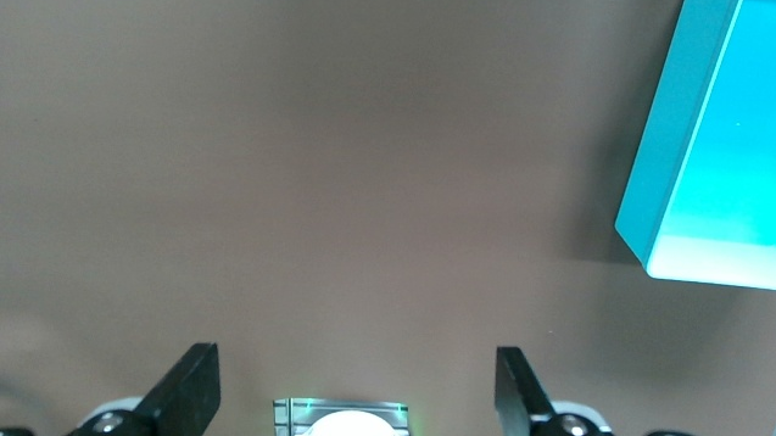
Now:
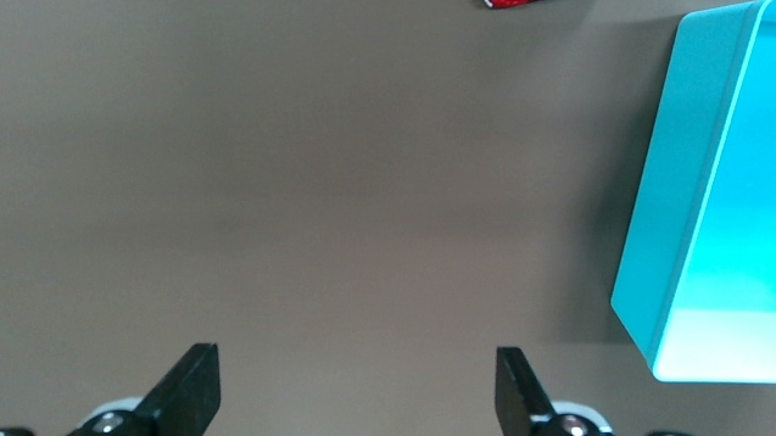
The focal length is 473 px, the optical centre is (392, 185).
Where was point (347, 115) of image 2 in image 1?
[411, 47]
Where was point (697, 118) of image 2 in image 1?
[696, 61]
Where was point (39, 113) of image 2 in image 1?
[163, 30]
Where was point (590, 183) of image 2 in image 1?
[605, 119]
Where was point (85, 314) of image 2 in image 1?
[179, 205]
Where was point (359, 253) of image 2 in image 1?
[410, 167]
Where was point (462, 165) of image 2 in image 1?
[501, 96]
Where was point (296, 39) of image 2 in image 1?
out of view
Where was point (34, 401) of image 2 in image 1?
[130, 278]
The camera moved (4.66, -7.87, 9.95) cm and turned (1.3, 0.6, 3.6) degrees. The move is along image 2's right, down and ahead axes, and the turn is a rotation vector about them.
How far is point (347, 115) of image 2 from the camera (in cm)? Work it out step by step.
Same point in image 1: (411, 47)
Lens distortion: small
Without the rotation = (411, 47) rotated by (-1.3, -0.6, -3.6) degrees = (398, 58)
Parallax in y = 58 - 115 = -57 px
Pixels from centre = 58 - 185 = -127 px
Depth = (focal length × move down - pixels from centre × move ahead) / parallax = (473 × (-7.87) - (-127) × 9.95) / (-57) = (-3722.51 - (-1263.65)) / (-57) = -2458.86 / (-57) = 43.1 cm
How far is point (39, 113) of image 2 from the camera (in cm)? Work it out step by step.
Same point in image 1: (163, 30)
Lens distortion: small
Without the rotation = (163, 30) rotated by (-1.3, -0.6, -3.6) degrees = (149, 56)
Parallax in x = 149 - 39 = 110 px
Pixels from centre = 149 - 392 = -243 px
Depth = (focal length × move right - pixels from centre × move ahead) / parallax = (473 × 4.66 - (-243) × 9.95) / 110 = (2204.18 - (-2417.85)) / 110 = 4622.03 / 110 = 42.0 cm
